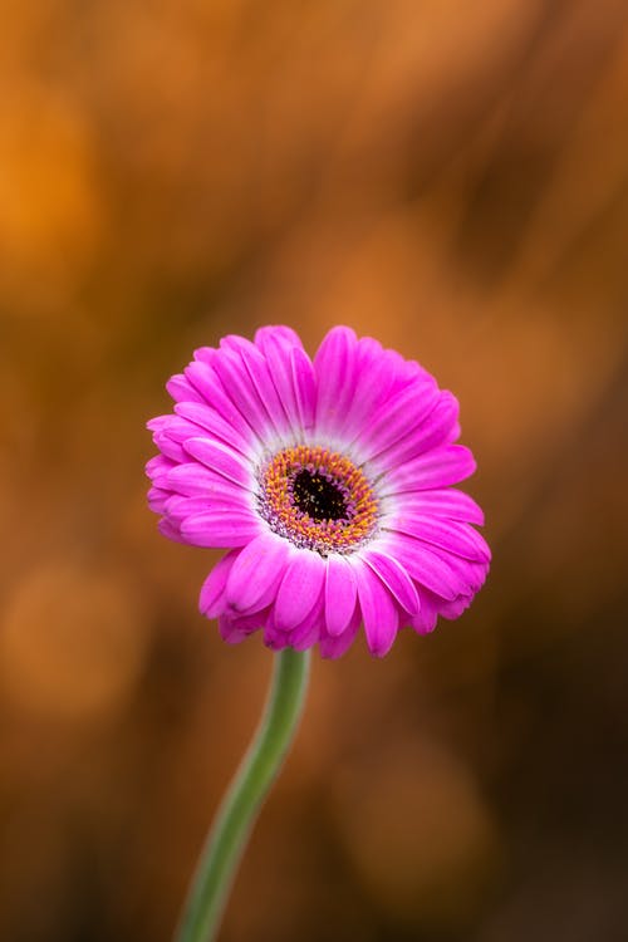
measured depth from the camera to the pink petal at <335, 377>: 0.368 meters
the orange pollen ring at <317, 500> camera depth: 0.375 meters
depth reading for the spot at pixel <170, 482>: 0.324 meters
